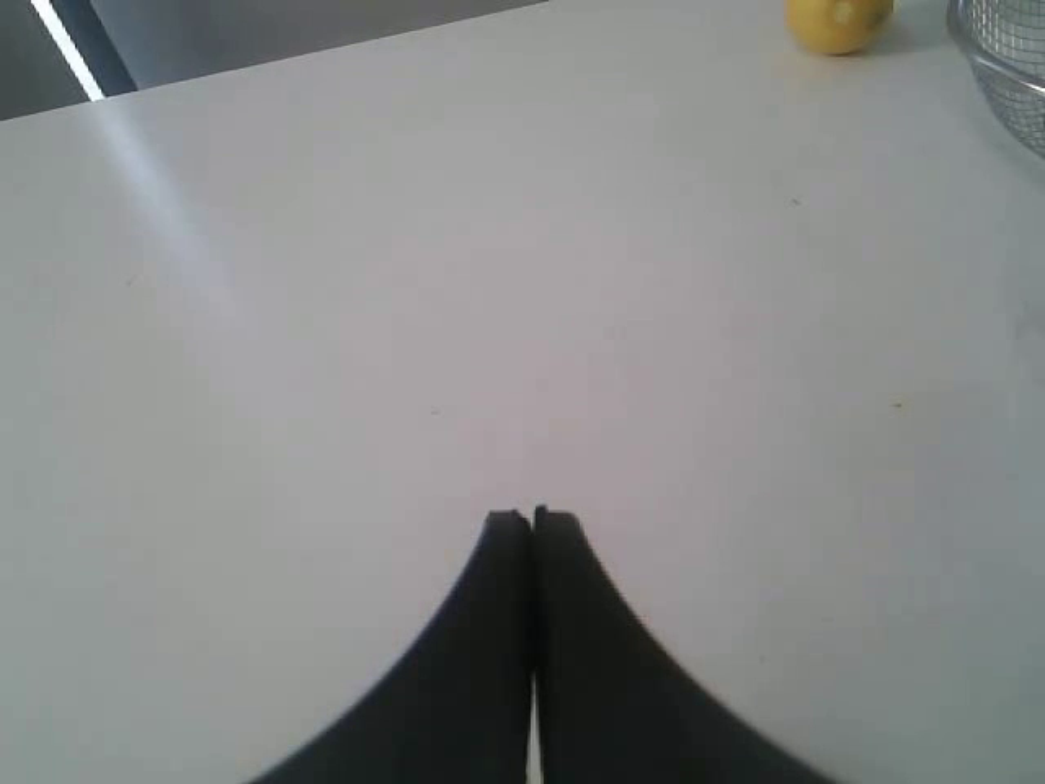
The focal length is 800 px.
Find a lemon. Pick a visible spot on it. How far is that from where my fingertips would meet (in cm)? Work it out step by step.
Where the fingertips would meet: at (530, 570), depth ≈ 12.0 cm
Lemon: at (825, 25), depth ≈ 47.2 cm
Ahead = object depth - fingertip depth = 47.2 - 12.0 = 35.2 cm
Right of the fingertips ≈ 17.6 cm
Down from the fingertips ≈ -22.4 cm
Distance = √(ahead² + right² + down²) = √(35.2² + 17.6² + (-22.4)²) = 45.3 cm
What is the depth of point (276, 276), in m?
0.420
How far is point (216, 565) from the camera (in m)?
0.279
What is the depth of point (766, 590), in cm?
23.4
